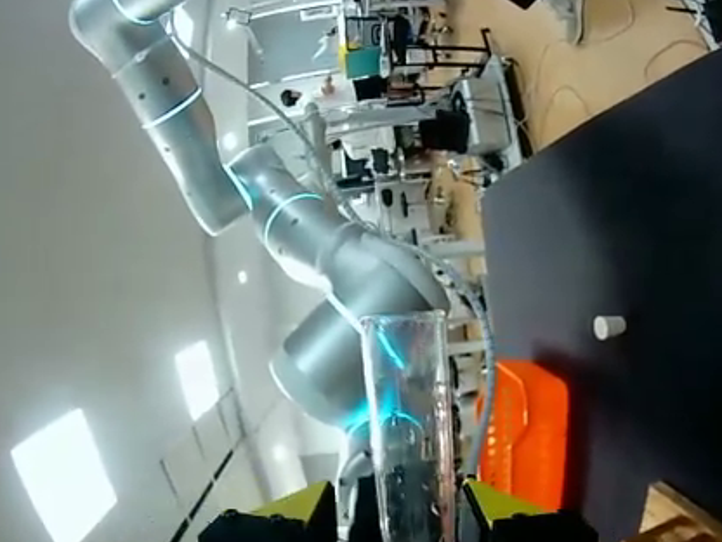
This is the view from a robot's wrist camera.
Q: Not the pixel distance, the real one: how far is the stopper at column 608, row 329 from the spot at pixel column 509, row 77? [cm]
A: 220.8 centimeters
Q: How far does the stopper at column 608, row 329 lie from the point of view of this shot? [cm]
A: 27.1 centimeters
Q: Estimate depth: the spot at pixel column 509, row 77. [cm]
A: 194.0 centimeters
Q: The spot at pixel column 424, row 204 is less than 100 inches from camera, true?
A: no
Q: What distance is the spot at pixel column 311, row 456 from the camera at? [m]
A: 5.376 meters
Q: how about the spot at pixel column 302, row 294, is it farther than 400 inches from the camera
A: no
